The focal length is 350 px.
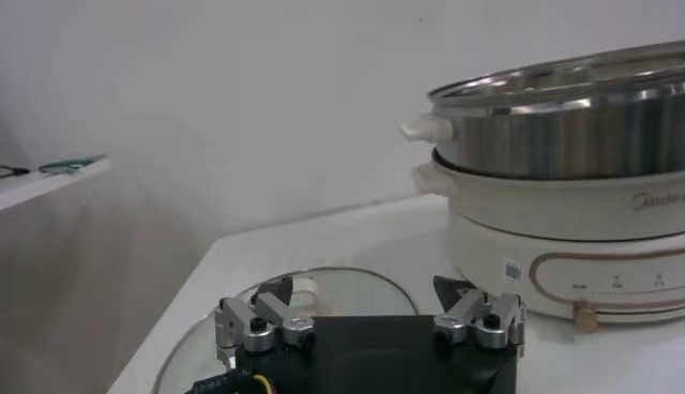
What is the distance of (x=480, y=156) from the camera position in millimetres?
325

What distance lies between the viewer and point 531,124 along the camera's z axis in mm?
276

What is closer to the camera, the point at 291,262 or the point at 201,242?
the point at 291,262

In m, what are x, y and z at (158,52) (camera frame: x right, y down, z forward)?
(-0.329, -0.259, 0.614)

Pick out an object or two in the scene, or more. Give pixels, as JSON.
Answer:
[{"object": "cover", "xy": [322, 294]}]

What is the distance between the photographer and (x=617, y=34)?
2.079 ft

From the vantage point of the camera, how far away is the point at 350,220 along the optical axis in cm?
67.3

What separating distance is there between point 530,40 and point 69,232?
973mm

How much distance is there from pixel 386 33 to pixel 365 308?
470 millimetres

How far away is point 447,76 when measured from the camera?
646mm

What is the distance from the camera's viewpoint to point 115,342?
2.636 ft

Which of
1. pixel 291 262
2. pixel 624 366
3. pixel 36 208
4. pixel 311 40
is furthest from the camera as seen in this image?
pixel 36 208

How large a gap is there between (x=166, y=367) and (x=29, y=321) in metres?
0.646

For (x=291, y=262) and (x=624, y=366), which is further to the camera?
(x=291, y=262)

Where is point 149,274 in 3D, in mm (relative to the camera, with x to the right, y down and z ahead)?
(-424, 160, 753)

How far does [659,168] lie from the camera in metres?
0.253

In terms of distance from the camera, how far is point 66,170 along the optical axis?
0.480 metres

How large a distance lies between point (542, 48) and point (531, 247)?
0.490 meters
